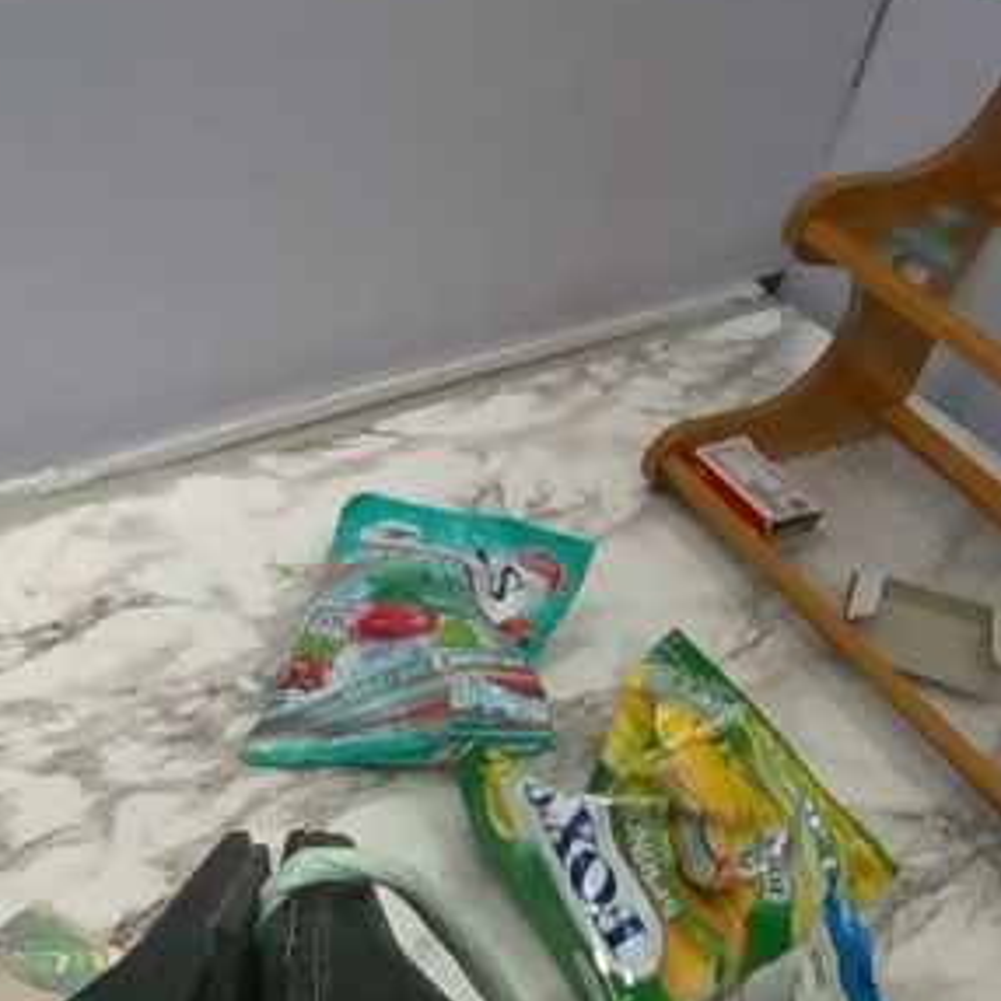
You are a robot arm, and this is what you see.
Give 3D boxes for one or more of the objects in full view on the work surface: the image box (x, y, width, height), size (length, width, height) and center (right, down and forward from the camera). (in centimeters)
1. teal snack bag: [245, 494, 350, 272], [14.8, 11.6, 5.3], [-3.1, 6.3, 61.2] cm

